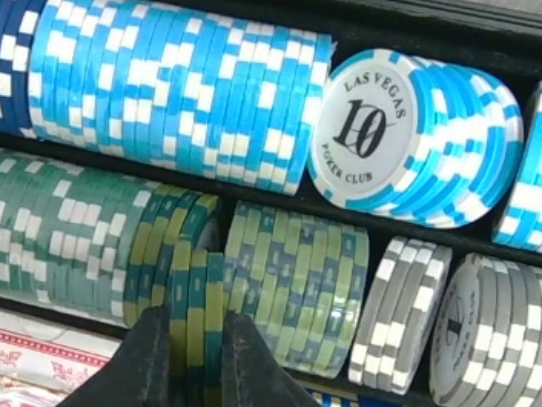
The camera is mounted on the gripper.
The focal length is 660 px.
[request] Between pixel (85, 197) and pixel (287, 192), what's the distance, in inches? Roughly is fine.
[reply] Roughly 2 inches.
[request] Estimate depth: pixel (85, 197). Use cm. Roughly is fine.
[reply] Roughly 16 centimetres.
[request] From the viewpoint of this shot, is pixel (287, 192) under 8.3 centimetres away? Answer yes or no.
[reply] No.
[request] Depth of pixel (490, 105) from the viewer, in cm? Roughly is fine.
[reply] Roughly 16 centimetres.
